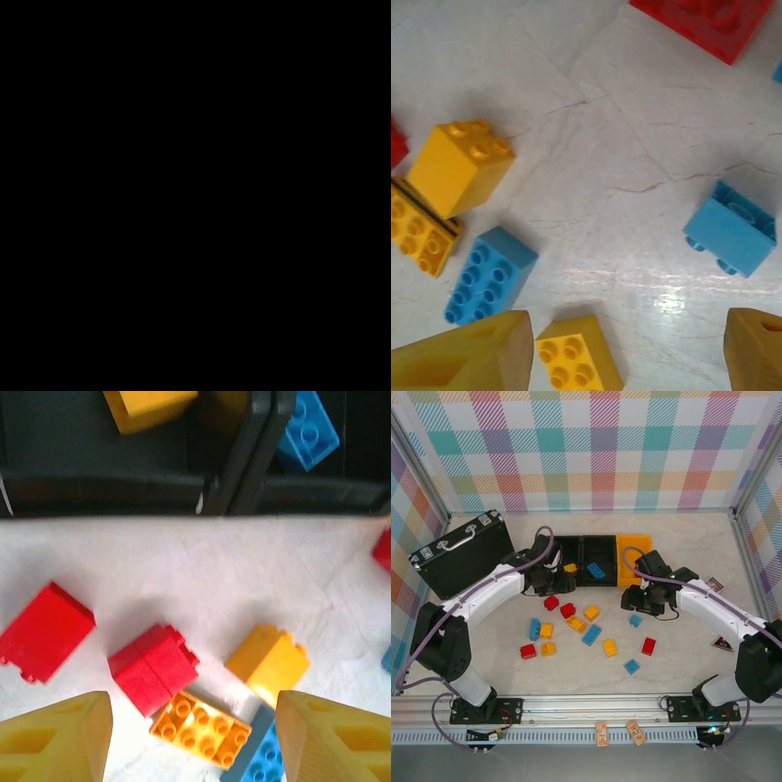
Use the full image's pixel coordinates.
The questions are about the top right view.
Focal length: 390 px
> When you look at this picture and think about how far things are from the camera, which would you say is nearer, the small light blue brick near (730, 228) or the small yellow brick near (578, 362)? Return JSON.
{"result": "small light blue brick"}
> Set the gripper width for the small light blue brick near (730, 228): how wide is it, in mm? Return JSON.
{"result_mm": 32}
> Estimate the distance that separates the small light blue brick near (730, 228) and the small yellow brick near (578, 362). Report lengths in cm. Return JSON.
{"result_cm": 11.7}
